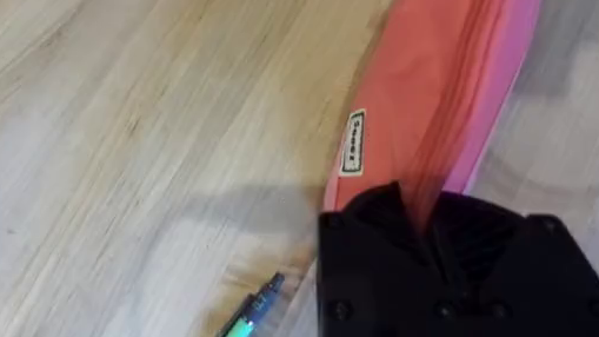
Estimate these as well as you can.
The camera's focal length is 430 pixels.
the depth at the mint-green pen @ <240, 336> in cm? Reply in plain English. The depth is 25.1 cm.
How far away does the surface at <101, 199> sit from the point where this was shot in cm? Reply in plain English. Maybe 28.0 cm.
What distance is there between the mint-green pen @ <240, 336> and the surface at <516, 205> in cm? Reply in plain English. About 18.7 cm, straight-line.
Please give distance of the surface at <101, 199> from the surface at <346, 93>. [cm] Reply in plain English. Best guess: 17.4 cm.
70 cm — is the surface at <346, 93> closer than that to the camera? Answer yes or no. Yes
